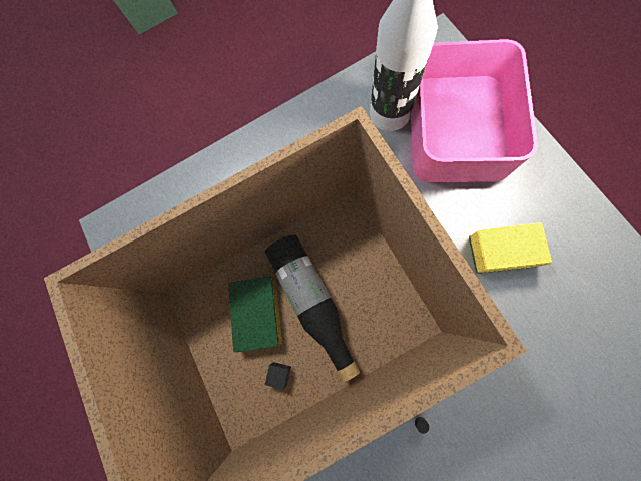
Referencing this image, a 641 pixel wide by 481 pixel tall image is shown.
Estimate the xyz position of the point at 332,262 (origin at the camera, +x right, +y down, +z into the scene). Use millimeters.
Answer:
(20, 37, 545)

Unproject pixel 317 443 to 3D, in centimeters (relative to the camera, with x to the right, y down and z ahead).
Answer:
(-0.3, 20.3, 31.9)

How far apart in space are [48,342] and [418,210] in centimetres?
165.6

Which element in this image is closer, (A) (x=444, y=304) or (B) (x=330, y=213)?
(A) (x=444, y=304)

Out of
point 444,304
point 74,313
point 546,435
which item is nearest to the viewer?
point 74,313

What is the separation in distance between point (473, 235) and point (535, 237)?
0.09m

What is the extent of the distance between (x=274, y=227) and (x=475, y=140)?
389 millimetres

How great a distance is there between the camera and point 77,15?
1712 millimetres

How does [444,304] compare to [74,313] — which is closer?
[74,313]

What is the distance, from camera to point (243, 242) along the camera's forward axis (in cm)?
52.3

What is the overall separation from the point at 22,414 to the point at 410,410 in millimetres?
1700

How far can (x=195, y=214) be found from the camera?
369 millimetres

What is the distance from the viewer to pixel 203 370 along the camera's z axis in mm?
524

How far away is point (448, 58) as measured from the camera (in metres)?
0.56

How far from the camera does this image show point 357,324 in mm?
519

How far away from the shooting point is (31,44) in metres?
1.70

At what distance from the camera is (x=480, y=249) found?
1.628 feet

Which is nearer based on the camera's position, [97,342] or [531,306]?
[97,342]

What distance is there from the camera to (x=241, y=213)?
427mm

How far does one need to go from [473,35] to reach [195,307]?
1.69 meters

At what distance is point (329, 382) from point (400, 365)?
126mm

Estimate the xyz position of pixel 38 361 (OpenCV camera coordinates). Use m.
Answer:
(-1.166, 0.499, 1.318)

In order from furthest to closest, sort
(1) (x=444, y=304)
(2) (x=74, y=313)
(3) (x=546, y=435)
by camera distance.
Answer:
(3) (x=546, y=435) → (1) (x=444, y=304) → (2) (x=74, y=313)
